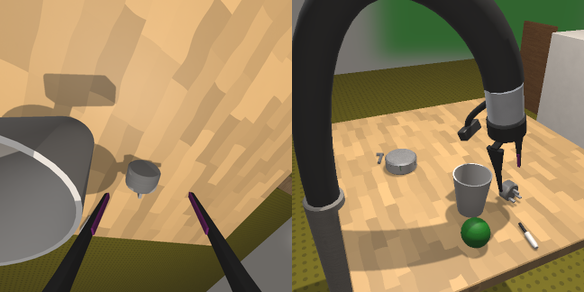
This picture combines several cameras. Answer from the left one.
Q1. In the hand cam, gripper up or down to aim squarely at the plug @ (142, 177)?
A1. Up.

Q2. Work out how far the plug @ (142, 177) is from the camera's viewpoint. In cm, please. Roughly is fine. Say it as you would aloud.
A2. Thirteen centimetres.

